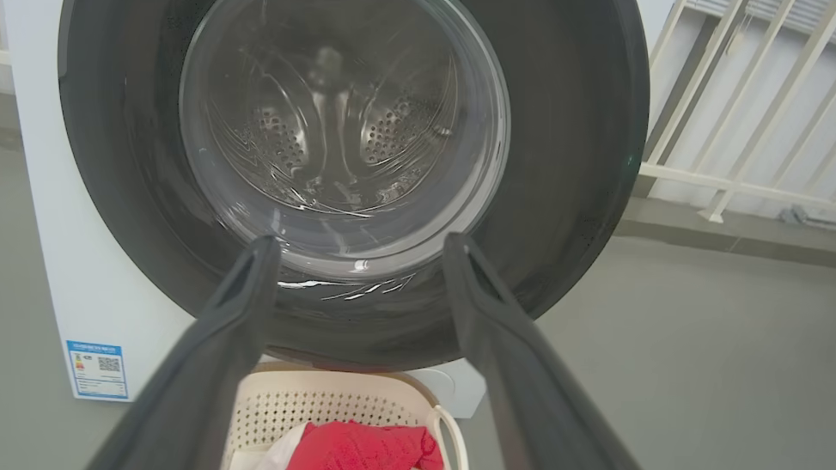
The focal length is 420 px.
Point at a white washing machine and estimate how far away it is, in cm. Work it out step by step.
Pixel: (331, 56)
Endpoints: (25, 148), (640, 148)
Size in the image = 640 - 25 = 615 px
True size ~ 57.7 cm
Depth = focal length * true size / size in the image = 420 * 57.7 / 615 = 39.4 cm
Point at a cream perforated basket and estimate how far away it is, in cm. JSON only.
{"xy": [285, 399], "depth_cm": 58.3}
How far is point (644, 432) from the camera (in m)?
0.774
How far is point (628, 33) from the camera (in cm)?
31.3
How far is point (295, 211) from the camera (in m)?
0.504
